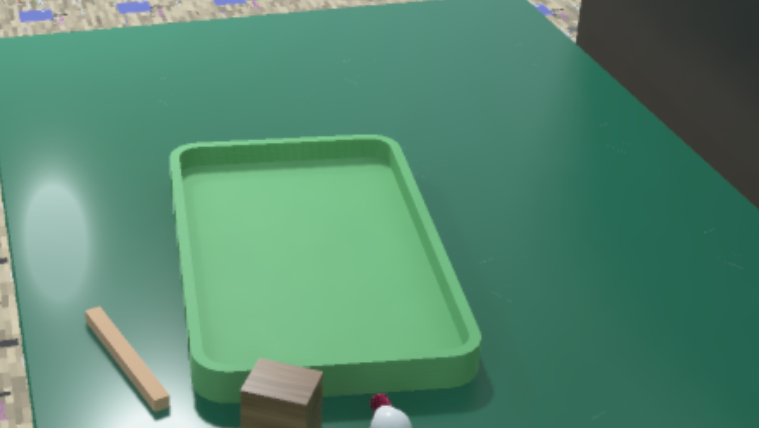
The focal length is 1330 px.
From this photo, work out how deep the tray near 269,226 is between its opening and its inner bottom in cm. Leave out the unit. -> 2.0
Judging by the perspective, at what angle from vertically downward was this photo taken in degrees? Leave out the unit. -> 59
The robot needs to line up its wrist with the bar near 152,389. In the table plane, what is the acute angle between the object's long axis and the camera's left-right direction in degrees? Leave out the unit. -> 56
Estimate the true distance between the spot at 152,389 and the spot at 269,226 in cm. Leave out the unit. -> 23.9
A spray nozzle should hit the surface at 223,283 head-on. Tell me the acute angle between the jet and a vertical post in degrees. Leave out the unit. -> 0
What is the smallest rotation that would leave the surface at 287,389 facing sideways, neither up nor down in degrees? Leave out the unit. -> 90
